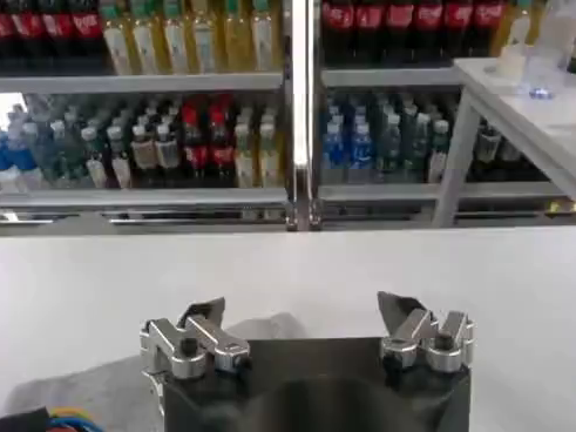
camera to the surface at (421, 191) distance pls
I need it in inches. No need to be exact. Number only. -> 44
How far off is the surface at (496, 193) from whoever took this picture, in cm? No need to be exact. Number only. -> 110
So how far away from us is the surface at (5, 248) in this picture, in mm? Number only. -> 335
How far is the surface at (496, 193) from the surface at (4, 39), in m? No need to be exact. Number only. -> 1.35
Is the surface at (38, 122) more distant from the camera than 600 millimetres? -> yep
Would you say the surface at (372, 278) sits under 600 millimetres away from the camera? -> yep
